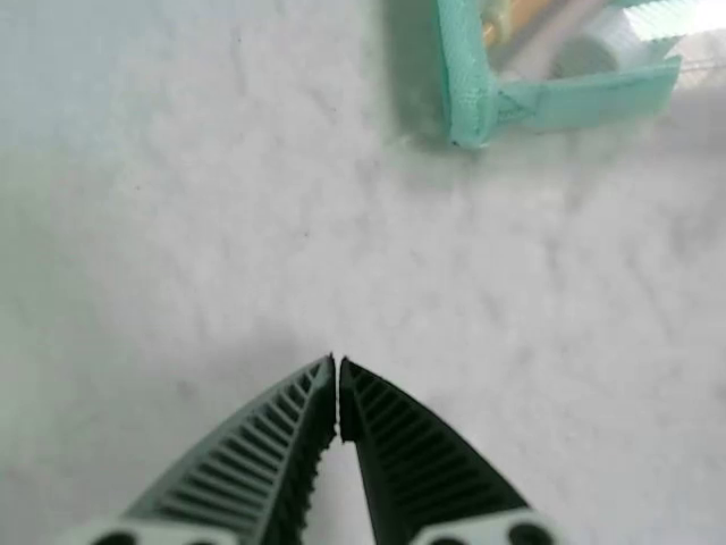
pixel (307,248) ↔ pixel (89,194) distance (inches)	3.5
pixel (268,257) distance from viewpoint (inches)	7.7
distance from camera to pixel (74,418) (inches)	7.6
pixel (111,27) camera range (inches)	8.2
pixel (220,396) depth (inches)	7.5
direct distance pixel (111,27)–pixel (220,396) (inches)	6.1
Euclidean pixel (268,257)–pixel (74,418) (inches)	3.7
